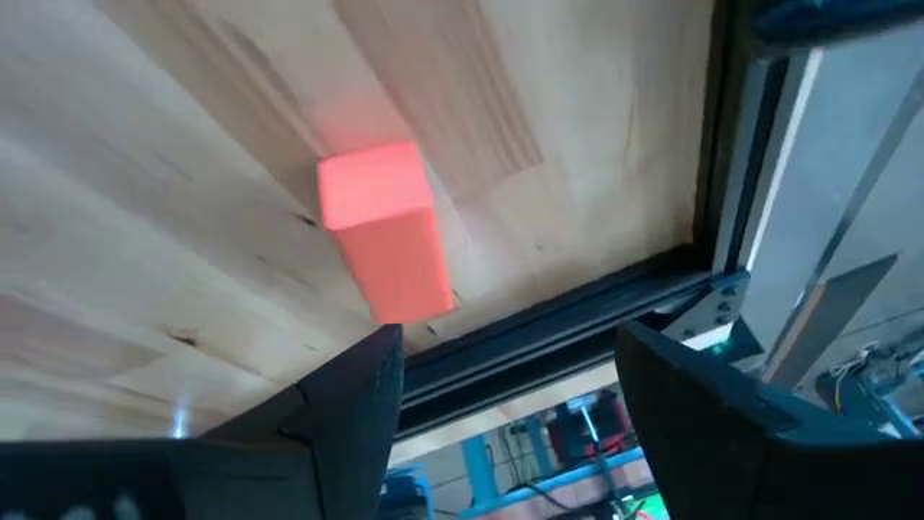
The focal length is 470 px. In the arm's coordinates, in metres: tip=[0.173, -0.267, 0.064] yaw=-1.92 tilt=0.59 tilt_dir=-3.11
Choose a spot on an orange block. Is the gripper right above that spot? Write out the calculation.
Orange block: pixel (373, 188)
Spot straight below the gripper: (447, 144)
Offset right in the picture ≈ -0.026 m
Offset up in the picture ≈ 0.002 m
Picture right, in the arm's axes = (cos(yaw), sin(yaw)) = (cos(-1.92), sin(-1.92)) = (-0.342, -0.940)
Picture up, in the arm's axes = (-sin(yaw), cos(yaw)) = (0.940, -0.342)
Move = offset right * picture right + offset up * picture up = -0.026 * (-0.342, -0.940) + 0.002 * (0.940, -0.342) = (0.011, 0.024) m
Goal = tip + move = (0.173, -0.267) + (0.011, 0.024) = (0.184, -0.243) m
Length of the move = sqrt(0.011^2 + 0.024^2) = 0.026 m
Lined up (within 0.02 m)? 0.026 >= 0.02, so no
